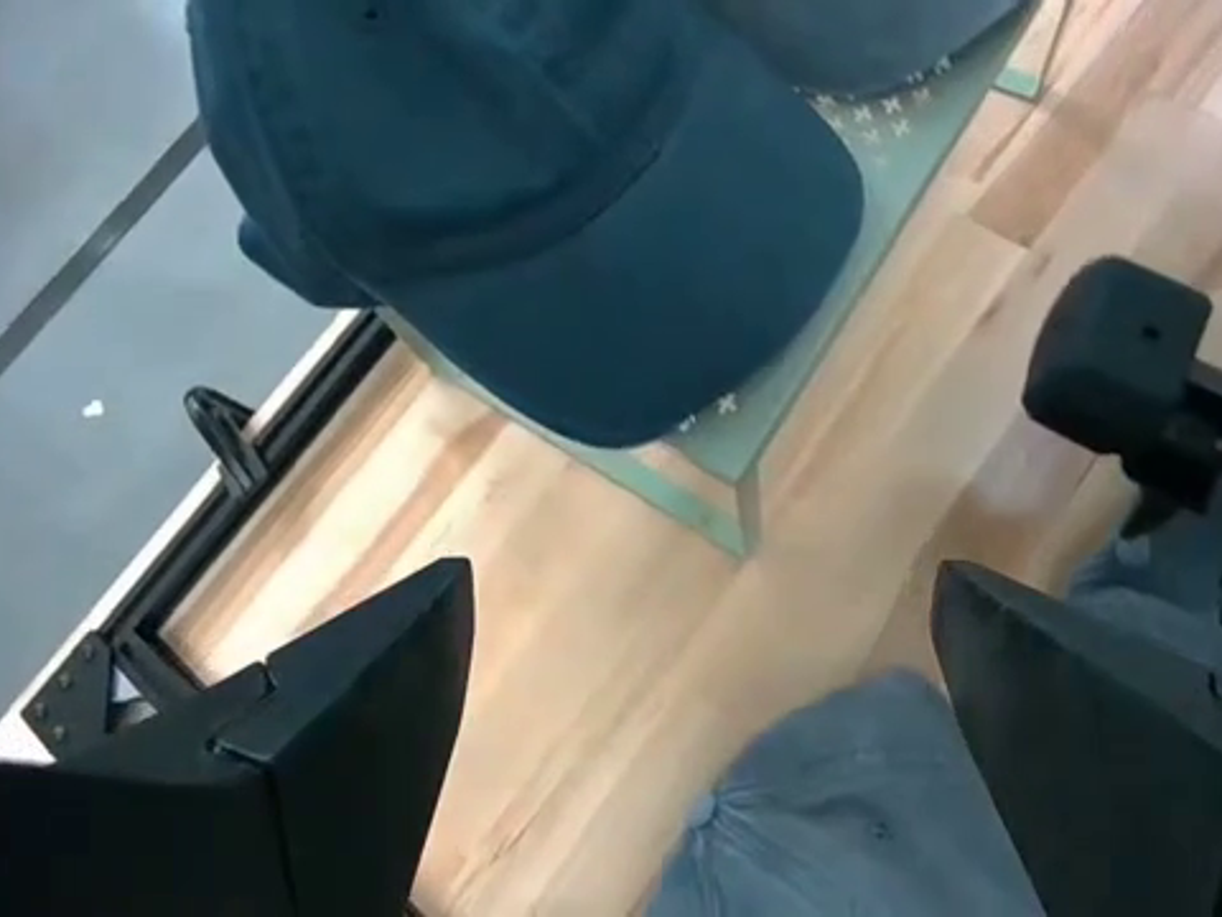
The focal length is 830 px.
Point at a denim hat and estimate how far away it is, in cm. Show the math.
Pixel: (533, 169)
Endpoints: (248, 222), (859, 222)
Size in the image = 859 - 248 = 611 px
Real size: about 19.9 cm
Depth = focal length * real size / size in the image = 830 * 19.9 / 611 = 27.0 cm
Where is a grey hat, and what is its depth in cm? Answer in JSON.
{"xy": [843, 826], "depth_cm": 32.0}
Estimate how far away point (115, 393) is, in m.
1.608
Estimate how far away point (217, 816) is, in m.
0.051
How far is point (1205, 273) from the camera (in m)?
0.426
